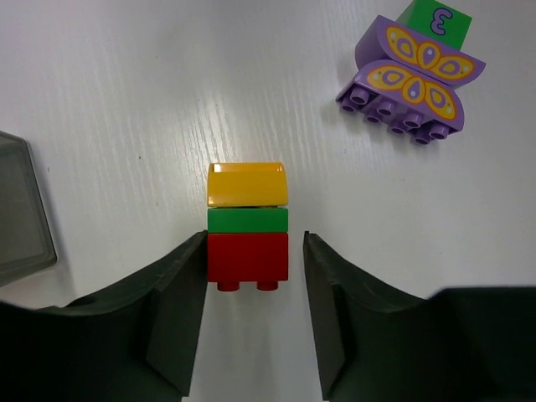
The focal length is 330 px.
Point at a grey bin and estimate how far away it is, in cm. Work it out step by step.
Location: (18, 209)
Endpoints: (28, 145), (28, 275)
Apparent size = 275 - 145 = 130 px
True size ~ 7.1 cm
Depth = focal length * true size / apparent size = 330 * 7.1 / 130 = 18.0 cm
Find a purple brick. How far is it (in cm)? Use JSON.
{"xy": [410, 79], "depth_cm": 16.6}
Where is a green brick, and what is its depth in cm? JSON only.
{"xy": [437, 21], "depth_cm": 16.8}
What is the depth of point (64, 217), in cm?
18.1
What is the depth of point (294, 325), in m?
0.19
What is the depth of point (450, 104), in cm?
16.8
